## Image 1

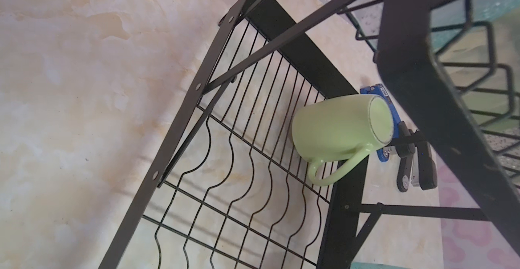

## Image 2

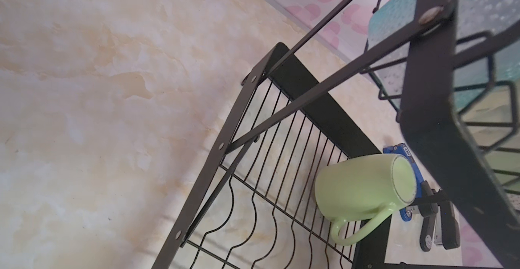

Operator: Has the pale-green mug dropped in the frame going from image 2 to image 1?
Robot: No.
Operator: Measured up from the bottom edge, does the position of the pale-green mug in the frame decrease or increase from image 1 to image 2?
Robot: Decrease.
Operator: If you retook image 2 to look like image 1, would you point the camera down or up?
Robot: Down.
